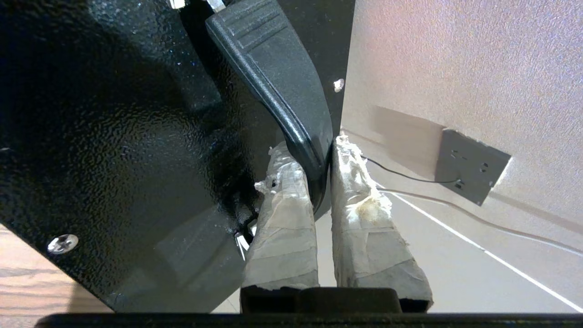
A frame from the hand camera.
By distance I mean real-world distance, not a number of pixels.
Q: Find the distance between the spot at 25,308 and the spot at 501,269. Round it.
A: ~36 in
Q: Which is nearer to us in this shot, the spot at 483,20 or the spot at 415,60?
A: The spot at 483,20
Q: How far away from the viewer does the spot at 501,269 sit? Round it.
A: ~25 in
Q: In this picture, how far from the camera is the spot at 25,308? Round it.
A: ~18 in
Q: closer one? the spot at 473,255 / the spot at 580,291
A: The spot at 580,291
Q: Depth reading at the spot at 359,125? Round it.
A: ~23 in
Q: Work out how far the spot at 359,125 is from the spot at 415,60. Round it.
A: ~9 in
